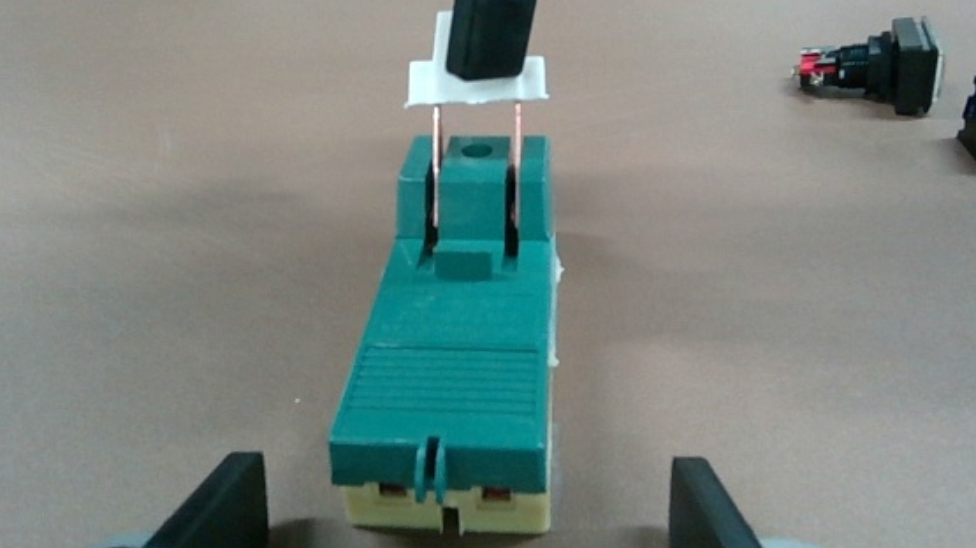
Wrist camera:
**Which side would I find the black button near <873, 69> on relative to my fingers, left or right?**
Right

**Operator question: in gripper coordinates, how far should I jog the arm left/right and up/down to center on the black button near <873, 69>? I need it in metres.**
Right 0.19 metres; up 0.13 metres

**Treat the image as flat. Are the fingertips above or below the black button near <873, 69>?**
Below

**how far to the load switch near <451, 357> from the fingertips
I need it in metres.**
0.04 metres

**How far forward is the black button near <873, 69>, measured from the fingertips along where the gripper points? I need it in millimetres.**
178 millimetres

